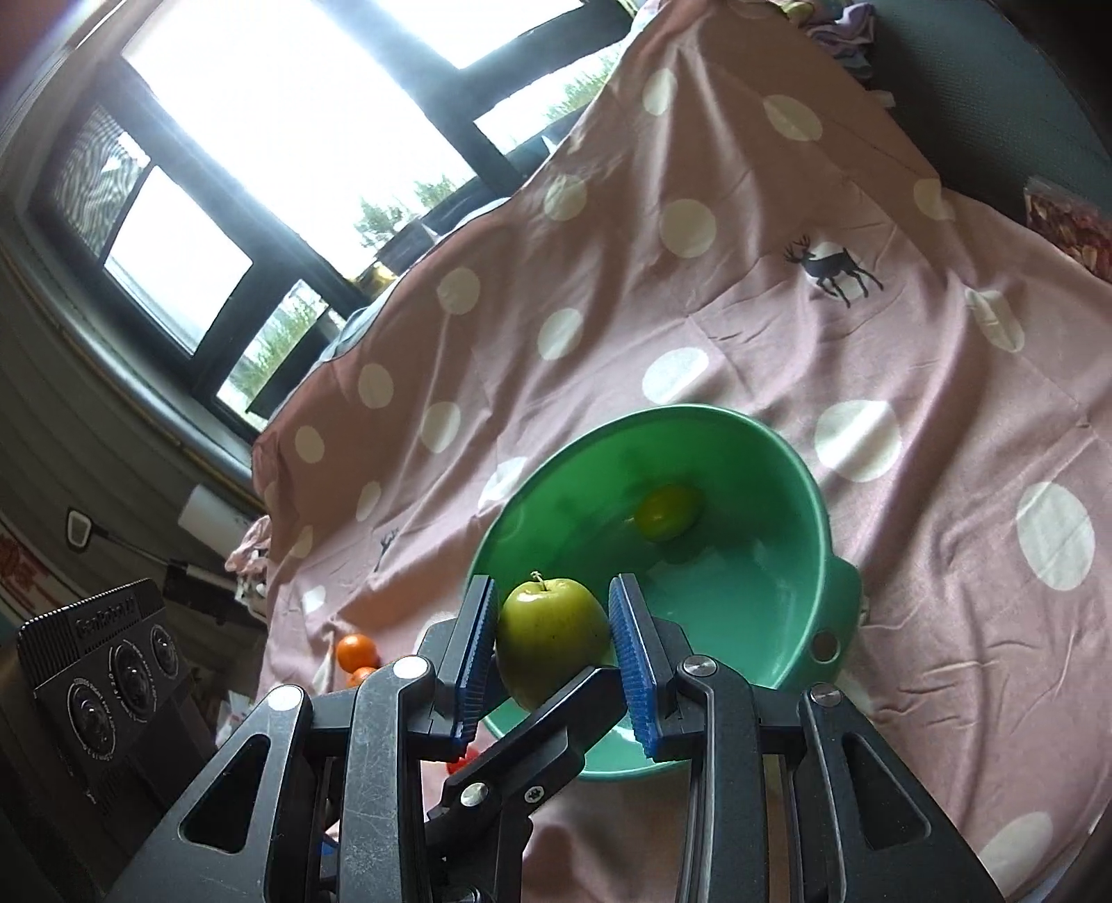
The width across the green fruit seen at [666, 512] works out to 0.033m.
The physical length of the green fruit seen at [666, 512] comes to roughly 0.048m.
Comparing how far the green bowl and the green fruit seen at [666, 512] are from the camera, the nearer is the green bowl.
